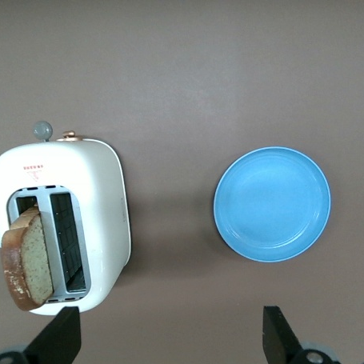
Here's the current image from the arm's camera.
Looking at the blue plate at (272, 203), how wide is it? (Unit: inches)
The real width of the blue plate at (272, 203) is roughly 7.8 inches.
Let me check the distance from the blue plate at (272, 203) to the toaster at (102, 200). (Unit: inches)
As the crow flies, the blue plate at (272, 203) to the toaster at (102, 200) is 11.5 inches.
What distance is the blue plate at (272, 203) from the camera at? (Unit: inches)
The scene depth at the blue plate at (272, 203) is 21.2 inches.
